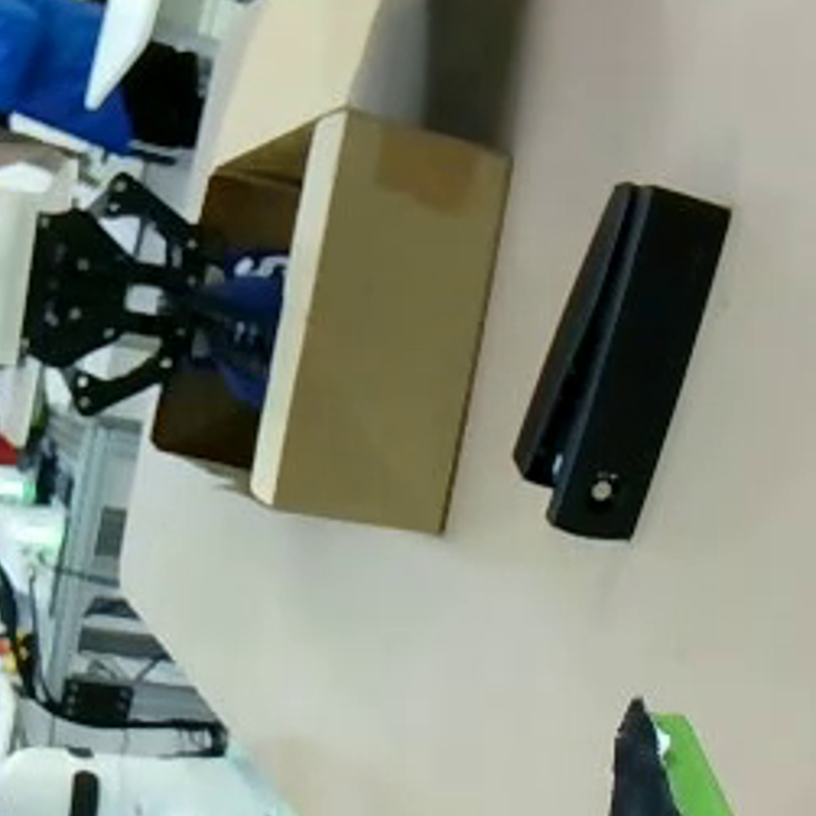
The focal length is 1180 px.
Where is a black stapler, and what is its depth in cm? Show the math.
Position in the image: (606, 398)
Edges: (563, 526), (670, 192)
Span in pixels = √((670 - 563)² + (526 - 192)²) = 351 px
Actual span ≈ 12.0 cm
Distance = focal length · actual span / span in pixels = 1180 · 12.0 / 351 = 40.3 cm
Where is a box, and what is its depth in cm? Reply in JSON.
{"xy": [381, 209], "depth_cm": 52.1}
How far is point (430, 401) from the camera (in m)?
0.53
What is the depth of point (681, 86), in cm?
41.7
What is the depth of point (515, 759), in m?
0.45
